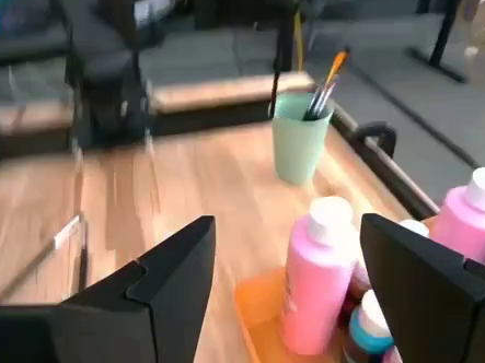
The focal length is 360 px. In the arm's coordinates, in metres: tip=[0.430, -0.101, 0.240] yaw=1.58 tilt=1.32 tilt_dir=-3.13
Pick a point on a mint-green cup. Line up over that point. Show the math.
Mint-green cup: at (300, 135)
Spot straight below the gripper: below the picture
Gap right in the picture ≈ 0.036 m
Gap up in the picture ≈ 0.308 m
Picture right, in the arm's axes = (cos(yaw), sin(yaw)) = (cos(1.58), sin(1.58)) = (-0.009, 1.000)
Picture up, in the arm's axes = (-sin(yaw), cos(yaw)) = (-1.000, -0.009)
Move = gap right × picture right + gap up × picture up = 0.036 × (-0.009, 1.000) + 0.308 × (-1.000, -0.009) = (-0.308, 0.033) m
New position = tip + move = (0.430, -0.101) + (-0.308, 0.033) = (0.122, -0.068) m
Length of the move = √((-0.308)² + 0.033²) = 0.310 m
Lined up to begin with (within 0.02 m)? 0.310 ≥ 0.02, so no
